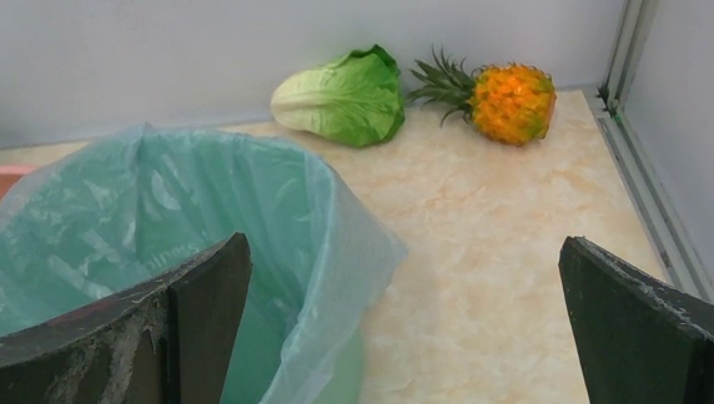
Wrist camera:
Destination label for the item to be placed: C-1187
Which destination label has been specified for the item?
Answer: C-1187
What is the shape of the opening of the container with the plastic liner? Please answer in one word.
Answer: Round
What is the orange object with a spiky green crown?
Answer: A pineapple
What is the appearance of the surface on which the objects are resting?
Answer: A beige, marble-patterned surface
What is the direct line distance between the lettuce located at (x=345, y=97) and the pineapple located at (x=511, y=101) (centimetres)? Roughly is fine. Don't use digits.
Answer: Twenty-one centimetres
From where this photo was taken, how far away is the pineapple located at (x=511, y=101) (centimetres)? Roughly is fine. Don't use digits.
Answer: Sixty-three centimetres
